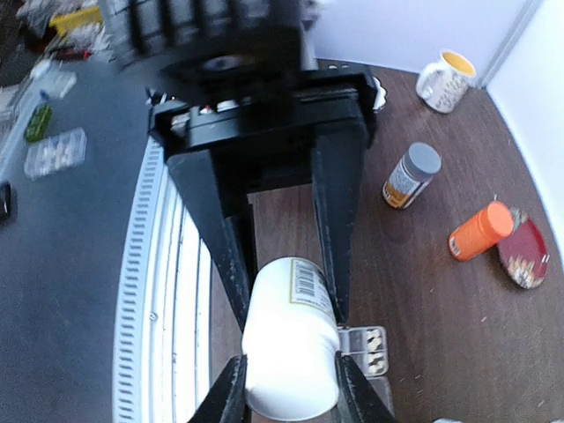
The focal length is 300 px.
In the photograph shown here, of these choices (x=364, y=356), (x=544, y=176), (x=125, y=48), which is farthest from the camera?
(x=544, y=176)

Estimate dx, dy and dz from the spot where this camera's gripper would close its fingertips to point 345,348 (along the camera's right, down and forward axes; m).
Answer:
(0.074, 0.121, 0.253)

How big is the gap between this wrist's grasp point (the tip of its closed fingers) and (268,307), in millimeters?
24

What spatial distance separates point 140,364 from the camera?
0.311 m

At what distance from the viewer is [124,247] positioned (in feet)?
1.243

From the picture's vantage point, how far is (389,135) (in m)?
0.532

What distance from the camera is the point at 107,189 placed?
41.7cm

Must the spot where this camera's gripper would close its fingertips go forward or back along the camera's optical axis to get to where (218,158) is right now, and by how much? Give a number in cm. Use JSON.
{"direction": "forward", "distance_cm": 2.2}

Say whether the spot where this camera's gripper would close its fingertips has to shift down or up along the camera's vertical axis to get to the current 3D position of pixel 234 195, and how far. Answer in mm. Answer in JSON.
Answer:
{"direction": "up", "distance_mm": 60}

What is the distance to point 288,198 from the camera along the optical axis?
0.445 metres

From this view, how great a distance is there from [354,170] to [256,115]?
0.043 metres

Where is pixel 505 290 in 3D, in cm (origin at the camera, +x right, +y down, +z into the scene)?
(38.0, 14.1, 41.0)

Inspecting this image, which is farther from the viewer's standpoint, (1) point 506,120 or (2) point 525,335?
(1) point 506,120

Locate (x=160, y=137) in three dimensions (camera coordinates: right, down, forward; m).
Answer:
(-0.053, -0.031, 0.117)

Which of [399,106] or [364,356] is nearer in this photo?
[364,356]

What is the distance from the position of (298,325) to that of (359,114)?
3.11 inches

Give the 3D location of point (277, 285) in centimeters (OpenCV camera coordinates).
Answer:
(-0.3, 2.7, 10.2)

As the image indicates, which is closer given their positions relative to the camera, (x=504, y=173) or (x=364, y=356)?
(x=364, y=356)

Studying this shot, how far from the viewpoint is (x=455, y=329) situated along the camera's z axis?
37.4 cm

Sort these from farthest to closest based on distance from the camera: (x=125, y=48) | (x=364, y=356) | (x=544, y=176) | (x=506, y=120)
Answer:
(x=506, y=120)
(x=544, y=176)
(x=364, y=356)
(x=125, y=48)

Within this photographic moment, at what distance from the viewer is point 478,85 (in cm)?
72.8

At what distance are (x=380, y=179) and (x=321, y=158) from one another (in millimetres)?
401

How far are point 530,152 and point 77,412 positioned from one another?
3.391ft

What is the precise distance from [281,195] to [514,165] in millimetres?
558

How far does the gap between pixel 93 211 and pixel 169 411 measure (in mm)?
310

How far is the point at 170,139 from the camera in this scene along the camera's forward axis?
119 mm

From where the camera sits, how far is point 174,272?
0.374m
